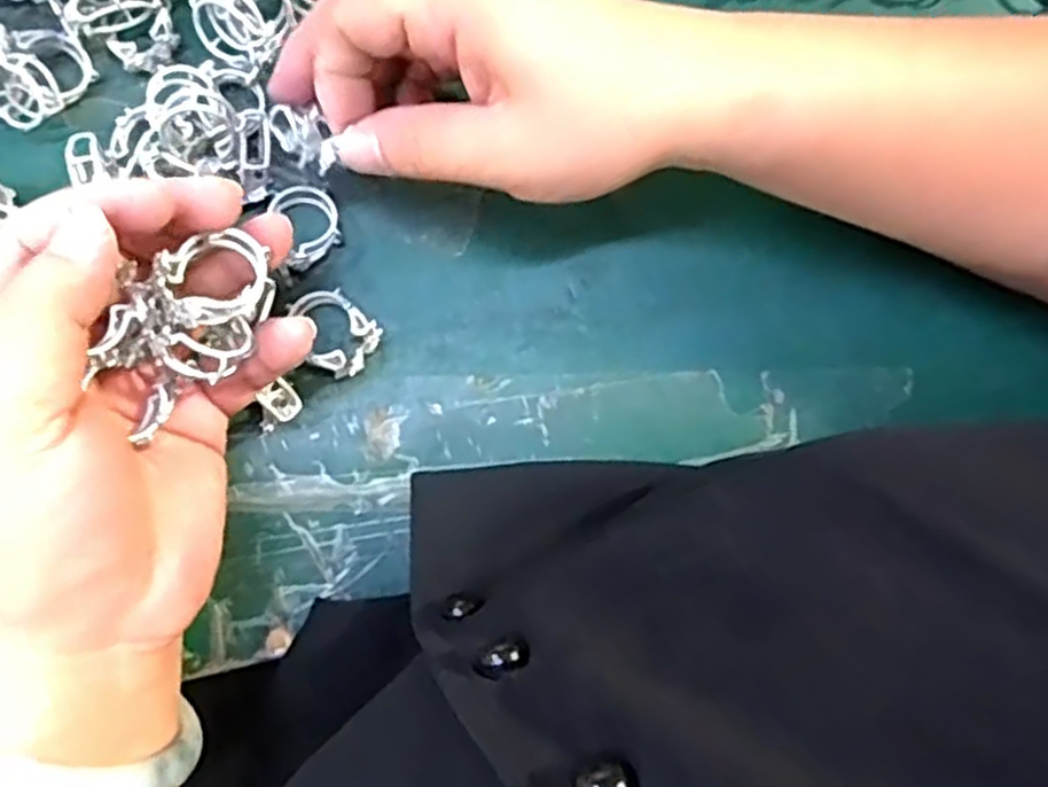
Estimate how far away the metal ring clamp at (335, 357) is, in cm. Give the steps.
Edge pixels: (289, 304), (364, 368)
Physical size ≈ 3.2 cm
Apparent size = √((364 - 289)² + (368 - 304)²) = 99 px
Focal length ≈ 850 px
Distance from the camera = focal length · physical size / apparent size = 850 · 3.2 / 99 = 27.5 cm
